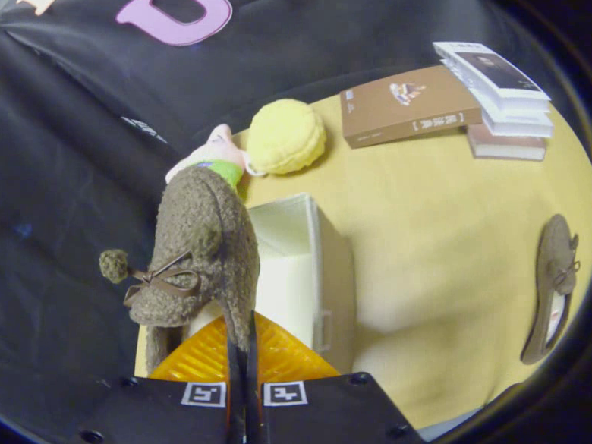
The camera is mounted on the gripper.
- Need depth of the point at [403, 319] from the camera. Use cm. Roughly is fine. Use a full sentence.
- The depth of the point at [403, 319] is 30 centimeters.
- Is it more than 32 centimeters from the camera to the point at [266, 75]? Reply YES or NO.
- YES.
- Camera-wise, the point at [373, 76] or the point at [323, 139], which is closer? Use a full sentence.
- Of the point at [373, 76] and the point at [323, 139], nearest the camera position is the point at [323, 139].
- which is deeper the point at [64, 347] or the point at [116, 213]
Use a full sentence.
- Between the point at [64, 347] and the point at [116, 213], the one lying at greater depth is the point at [116, 213].
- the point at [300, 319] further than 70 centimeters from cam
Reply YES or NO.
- NO.
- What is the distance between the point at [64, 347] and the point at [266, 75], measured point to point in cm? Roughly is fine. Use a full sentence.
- From the point at [64, 347] to the point at [266, 75] it is 106 centimeters.
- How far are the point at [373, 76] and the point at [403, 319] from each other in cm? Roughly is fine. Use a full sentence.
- Between the point at [373, 76] and the point at [403, 319], the distance is 77 centimeters.
